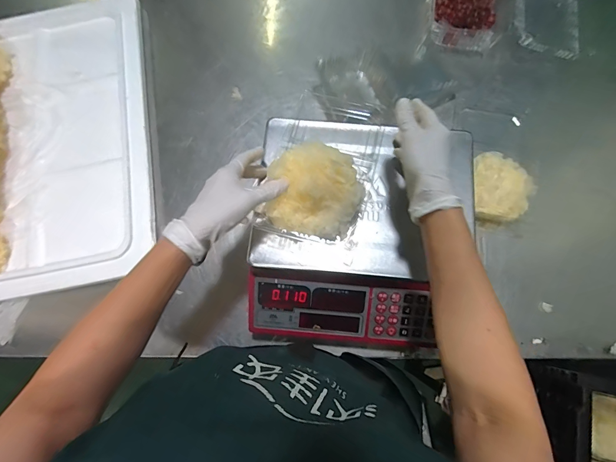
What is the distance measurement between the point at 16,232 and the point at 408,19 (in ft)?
2.722

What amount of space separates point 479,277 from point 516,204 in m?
0.275

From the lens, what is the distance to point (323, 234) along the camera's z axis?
1.380 feet

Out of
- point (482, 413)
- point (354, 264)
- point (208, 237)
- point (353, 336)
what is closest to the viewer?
point (482, 413)

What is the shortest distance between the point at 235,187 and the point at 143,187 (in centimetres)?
28.9

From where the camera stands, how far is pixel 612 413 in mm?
544

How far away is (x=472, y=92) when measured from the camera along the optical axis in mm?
607

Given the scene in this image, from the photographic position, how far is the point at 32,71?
0.644 meters

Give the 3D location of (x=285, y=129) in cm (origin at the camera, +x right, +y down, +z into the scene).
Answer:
(-3.3, -14.7, 48.3)

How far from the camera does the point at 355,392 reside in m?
0.353

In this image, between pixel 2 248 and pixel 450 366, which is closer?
pixel 450 366

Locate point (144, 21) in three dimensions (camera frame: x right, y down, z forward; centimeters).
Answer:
(-32.7, -41.9, 66.8)

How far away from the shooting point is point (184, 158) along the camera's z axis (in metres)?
0.601

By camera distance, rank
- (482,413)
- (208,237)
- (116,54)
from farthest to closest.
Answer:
(116,54)
(208,237)
(482,413)

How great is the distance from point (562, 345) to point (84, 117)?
0.881 m

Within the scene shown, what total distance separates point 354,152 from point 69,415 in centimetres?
42.9

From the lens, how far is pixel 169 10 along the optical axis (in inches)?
27.10

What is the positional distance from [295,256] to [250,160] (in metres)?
0.136

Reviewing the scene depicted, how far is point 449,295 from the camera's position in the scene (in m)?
0.323

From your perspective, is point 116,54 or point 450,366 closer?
point 450,366

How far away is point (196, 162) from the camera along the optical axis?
0.597 metres

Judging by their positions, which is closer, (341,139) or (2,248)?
(341,139)

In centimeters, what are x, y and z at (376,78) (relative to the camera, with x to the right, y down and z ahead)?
(12.3, -27.2, 59.6)
